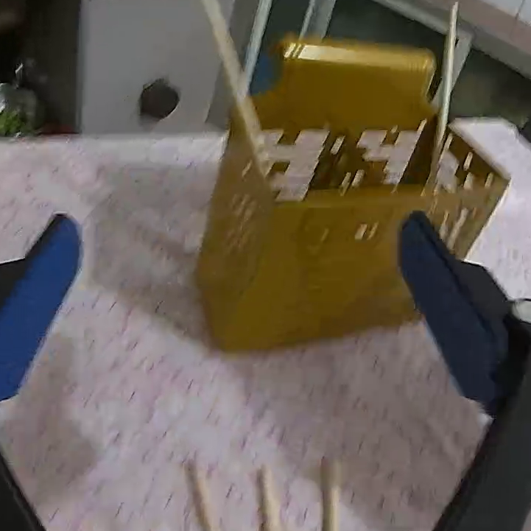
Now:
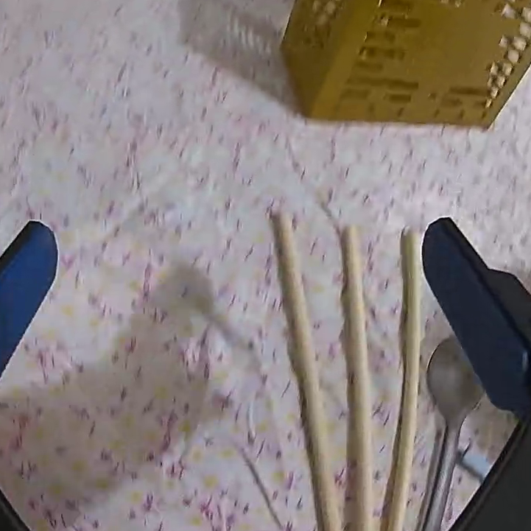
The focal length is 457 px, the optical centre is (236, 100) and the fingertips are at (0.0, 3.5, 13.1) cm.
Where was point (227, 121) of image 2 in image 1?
[140, 371]
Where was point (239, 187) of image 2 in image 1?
[154, 441]
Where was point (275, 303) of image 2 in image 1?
out of view
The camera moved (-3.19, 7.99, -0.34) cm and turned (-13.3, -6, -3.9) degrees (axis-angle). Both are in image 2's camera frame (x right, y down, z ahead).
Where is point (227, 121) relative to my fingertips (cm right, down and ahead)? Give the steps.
In image 1: (140, 371)
Lens distortion: too large to triangulate
Depth ≈ 25.0 cm
Right of the camera = (x − centre x) × depth ÷ focal length = (227 − 236) × 25.0 ÷ 457 = -0.5 cm
Down from the camera = (y − centre y) × depth ÷ focal length = (121 − 100) × 25.0 ÷ 457 = 1.1 cm
From the fingertips = (right, down, depth) − fingertips = (-0.5, 1.1, 25.0) − (0.0, 3.5, 13.1) = (-0.5, -2.4, 11.9) cm
Between the fingers? no
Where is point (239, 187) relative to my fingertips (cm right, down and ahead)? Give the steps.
In image 1: (154, 441)
Lens distortion: too large to triangulate
Depth ≈ 22.1 cm
Right of the camera = (x − centre x) × depth ÷ focal length = (239 − 236) × 22.1 ÷ 457 = 0.1 cm
Down from the camera = (y − centre y) × depth ÷ focal length = (187 − 100) × 22.1 ÷ 457 = 4.2 cm
From the fingertips = (right, down, depth) − fingertips = (0.1, 4.2, 22.1) − (0.0, 3.5, 13.1) = (0.1, 0.7, 9.0) cm
Between the fingers? no
